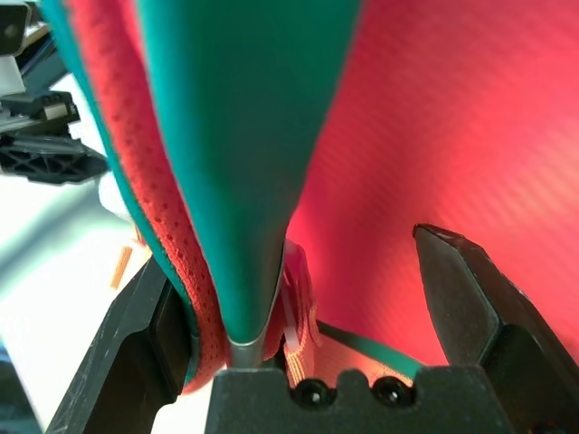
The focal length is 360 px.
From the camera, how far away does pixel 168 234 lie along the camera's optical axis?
0.074 metres

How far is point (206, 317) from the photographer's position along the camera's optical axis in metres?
0.090

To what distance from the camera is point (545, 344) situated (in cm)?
6.8

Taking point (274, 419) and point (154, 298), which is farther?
point (154, 298)

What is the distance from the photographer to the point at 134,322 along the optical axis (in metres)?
0.075

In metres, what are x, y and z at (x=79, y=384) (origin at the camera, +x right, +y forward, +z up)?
(-0.038, 0.065, -0.031)

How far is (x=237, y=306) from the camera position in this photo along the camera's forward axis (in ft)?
0.285

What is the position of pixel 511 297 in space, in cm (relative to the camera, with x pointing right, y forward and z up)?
(5.1, 7.9, -1.8)

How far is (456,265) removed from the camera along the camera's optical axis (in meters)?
0.094

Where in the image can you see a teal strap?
(243, 136)

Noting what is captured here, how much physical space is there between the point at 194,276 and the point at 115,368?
0.024 metres

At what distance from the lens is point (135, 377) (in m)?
0.074

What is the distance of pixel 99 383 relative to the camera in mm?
64

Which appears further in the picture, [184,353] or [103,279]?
[103,279]

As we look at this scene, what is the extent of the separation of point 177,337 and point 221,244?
0.029m

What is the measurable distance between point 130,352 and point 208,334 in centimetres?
2.4

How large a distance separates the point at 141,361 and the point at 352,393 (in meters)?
0.045
